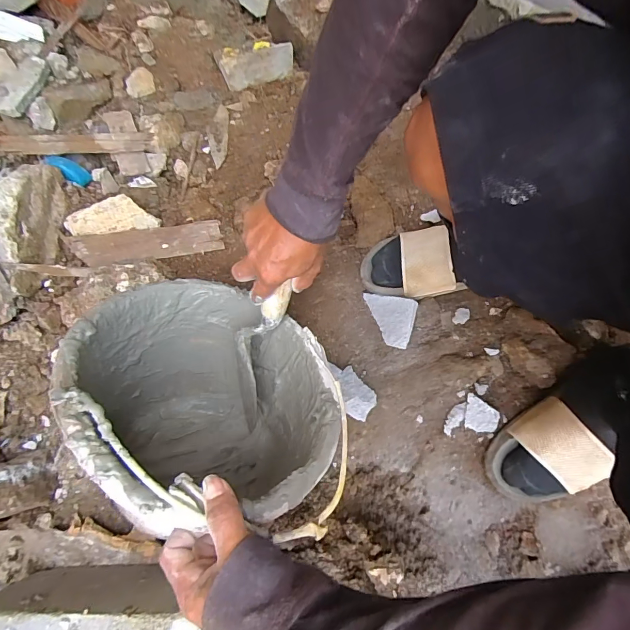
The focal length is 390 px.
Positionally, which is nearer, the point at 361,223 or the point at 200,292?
the point at 200,292

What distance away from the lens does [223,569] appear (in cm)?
25.2

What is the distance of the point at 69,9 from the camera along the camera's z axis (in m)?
0.637

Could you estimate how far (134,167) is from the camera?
626mm

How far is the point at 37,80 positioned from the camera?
58.9 centimetres

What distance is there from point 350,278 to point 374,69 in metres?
0.376

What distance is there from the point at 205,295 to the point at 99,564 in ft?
1.167

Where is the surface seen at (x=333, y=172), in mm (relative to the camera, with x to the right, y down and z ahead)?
(15, -114, 312)

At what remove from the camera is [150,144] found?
2.099ft

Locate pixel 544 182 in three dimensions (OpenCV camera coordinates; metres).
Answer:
(0.131, -0.076, 0.224)

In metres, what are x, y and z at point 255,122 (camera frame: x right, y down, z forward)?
(-0.105, -0.338, 0.687)

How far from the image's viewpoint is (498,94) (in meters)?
0.204

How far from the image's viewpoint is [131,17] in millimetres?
699

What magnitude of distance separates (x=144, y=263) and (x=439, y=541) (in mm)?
541

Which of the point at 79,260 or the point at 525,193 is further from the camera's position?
the point at 79,260

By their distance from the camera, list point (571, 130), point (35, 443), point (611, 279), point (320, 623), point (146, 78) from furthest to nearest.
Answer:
point (146, 78), point (35, 443), point (611, 279), point (320, 623), point (571, 130)

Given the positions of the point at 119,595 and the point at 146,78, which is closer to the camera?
the point at 119,595

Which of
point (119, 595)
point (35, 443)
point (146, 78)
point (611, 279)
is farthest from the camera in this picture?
point (146, 78)

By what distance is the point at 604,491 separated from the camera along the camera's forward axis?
1.720 feet

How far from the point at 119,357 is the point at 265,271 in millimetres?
223

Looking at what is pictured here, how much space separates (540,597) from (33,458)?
59.1 cm

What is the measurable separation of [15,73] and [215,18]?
36.4cm

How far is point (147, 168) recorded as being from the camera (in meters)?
0.636
